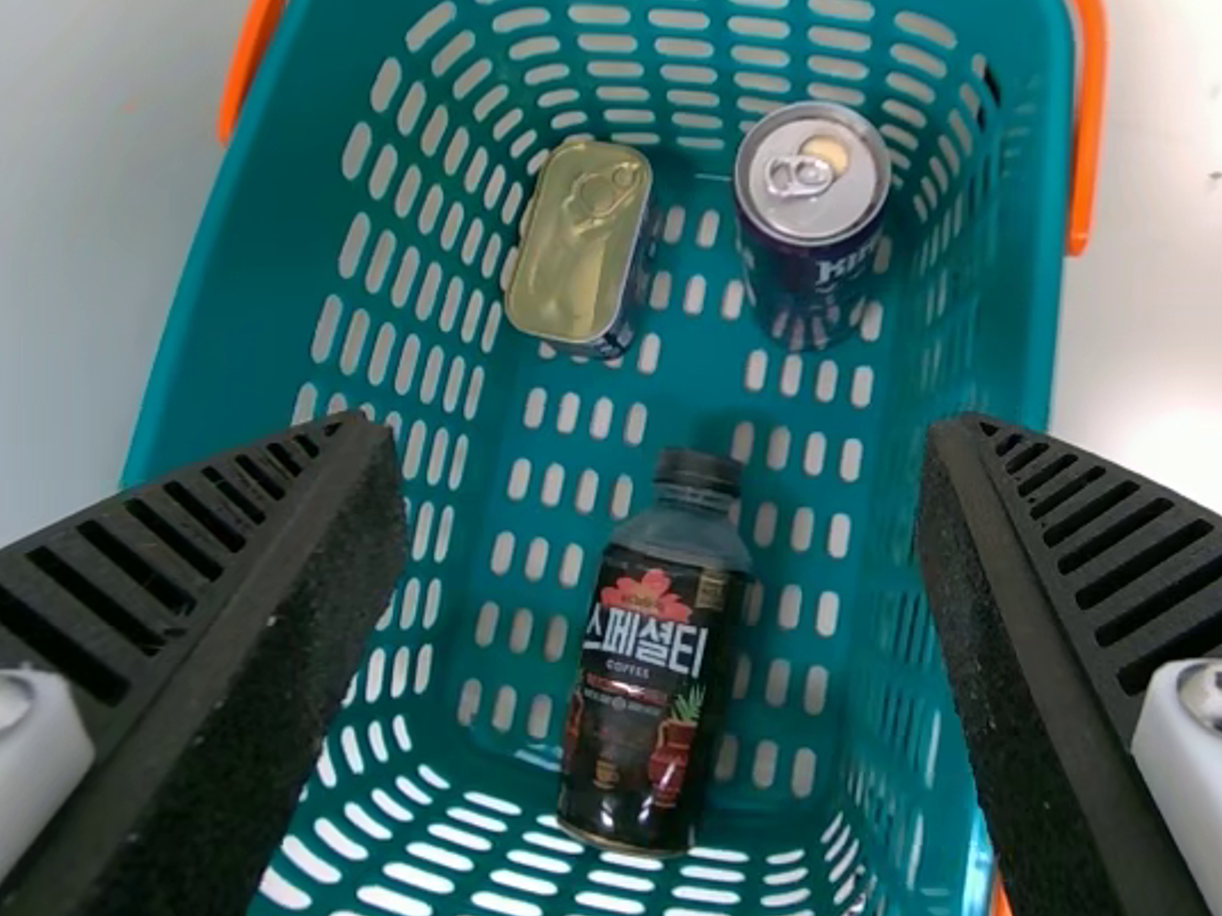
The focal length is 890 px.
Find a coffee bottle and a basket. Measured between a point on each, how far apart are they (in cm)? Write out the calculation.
Coffee bottle: pixel (647, 690), depth ≈ 35.9 cm
Basket: pixel (243, 348), depth ≈ 28.8 cm
Gap in the image plane ≈ 18.6 cm
Depth gap = 35.9 - 28.8 = 7.1 cm
Total distance = √(gap in the image plane² + depth gap²) = √(18.6² + 7.1²) = 19.9 cm
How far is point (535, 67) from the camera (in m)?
0.411
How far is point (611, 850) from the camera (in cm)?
36.9
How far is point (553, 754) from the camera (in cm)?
42.4
